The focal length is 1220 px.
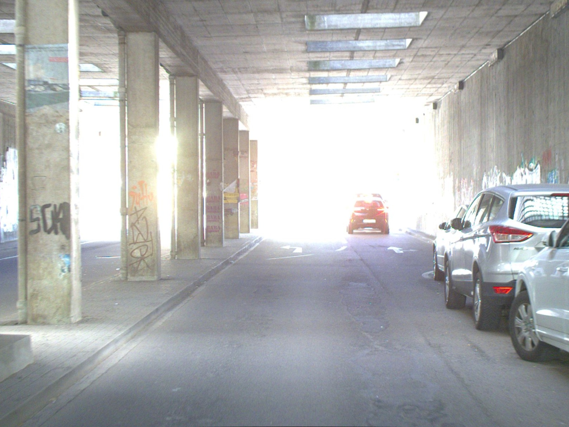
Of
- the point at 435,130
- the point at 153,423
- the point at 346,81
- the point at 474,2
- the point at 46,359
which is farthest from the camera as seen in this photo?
the point at 435,130

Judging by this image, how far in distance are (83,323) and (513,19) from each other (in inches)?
530

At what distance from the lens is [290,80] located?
34.4 metres

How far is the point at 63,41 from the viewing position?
13208mm

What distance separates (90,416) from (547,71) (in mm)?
17960

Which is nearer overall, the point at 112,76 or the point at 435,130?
the point at 112,76

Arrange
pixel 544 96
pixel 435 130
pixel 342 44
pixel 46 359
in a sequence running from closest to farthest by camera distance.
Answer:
pixel 46 359 < pixel 544 96 < pixel 342 44 < pixel 435 130

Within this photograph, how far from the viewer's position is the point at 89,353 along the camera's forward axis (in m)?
11.0

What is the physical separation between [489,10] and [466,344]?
10854 mm

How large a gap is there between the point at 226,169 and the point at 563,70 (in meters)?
13.5

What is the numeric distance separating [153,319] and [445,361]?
4.02m

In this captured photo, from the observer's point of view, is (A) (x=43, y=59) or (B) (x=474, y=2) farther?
(B) (x=474, y=2)

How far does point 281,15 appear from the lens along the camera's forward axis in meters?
22.4

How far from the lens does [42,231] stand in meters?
13.2

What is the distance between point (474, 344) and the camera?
42.4 feet

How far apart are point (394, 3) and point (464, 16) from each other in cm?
232

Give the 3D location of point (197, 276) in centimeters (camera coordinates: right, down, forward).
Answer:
(-155, 111, 2166)

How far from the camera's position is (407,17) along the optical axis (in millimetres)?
24751

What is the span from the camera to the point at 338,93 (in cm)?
3994

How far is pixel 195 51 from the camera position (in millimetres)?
24594

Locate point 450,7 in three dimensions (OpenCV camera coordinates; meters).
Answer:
(3.00, -3.69, 21.96)

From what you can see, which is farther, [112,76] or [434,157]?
[434,157]

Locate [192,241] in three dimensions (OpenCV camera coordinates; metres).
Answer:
(-2.07, 0.62, 27.46)
